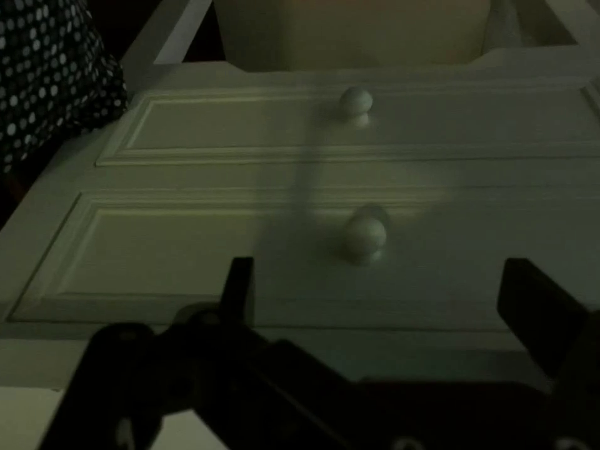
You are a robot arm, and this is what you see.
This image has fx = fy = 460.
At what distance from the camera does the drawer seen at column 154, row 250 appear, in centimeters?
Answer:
21.3 cm
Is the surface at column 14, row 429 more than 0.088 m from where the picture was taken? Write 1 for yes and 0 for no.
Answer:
1
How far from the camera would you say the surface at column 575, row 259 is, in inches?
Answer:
7.6 in
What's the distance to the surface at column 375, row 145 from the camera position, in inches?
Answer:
10.1 in
